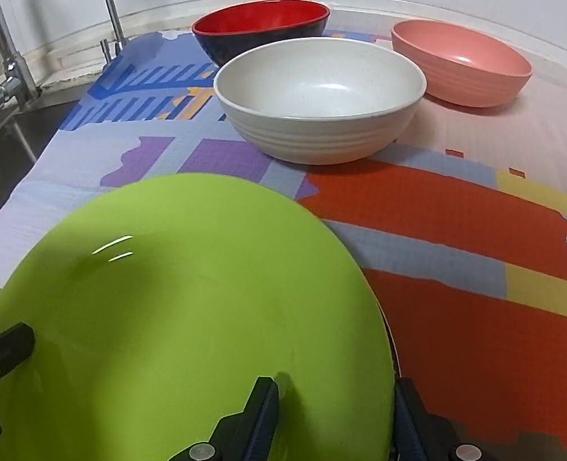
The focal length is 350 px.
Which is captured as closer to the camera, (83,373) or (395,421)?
(395,421)

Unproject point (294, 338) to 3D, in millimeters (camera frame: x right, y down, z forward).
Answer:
(4, 38, 119)

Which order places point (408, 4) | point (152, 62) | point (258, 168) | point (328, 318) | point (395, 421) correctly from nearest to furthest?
point (395, 421), point (328, 318), point (258, 168), point (408, 4), point (152, 62)

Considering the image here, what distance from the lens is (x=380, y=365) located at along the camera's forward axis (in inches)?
4.09

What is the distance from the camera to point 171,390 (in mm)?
128

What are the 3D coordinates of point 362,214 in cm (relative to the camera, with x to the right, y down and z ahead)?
(4.2, -0.9, 18.3)

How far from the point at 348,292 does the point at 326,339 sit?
2.0 cm

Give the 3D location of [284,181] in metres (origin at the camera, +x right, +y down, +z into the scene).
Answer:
(0.000, -0.029, 0.204)

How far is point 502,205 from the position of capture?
0.595 feet

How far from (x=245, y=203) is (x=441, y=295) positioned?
100 mm

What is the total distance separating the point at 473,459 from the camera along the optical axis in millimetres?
58

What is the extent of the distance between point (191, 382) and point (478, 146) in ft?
0.77

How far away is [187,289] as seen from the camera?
152 millimetres

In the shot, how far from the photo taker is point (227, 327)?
0.456 feet

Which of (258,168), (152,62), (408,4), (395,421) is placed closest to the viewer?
(395,421)

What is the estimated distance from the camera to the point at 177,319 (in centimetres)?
14.6

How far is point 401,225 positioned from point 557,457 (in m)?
0.14

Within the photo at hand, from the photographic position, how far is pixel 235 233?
6.05 inches

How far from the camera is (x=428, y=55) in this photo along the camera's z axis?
0.21 m

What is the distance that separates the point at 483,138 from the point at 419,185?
8.8cm

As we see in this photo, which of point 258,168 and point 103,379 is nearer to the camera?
point 103,379

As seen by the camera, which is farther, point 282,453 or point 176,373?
point 176,373

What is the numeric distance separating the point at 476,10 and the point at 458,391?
38.5cm
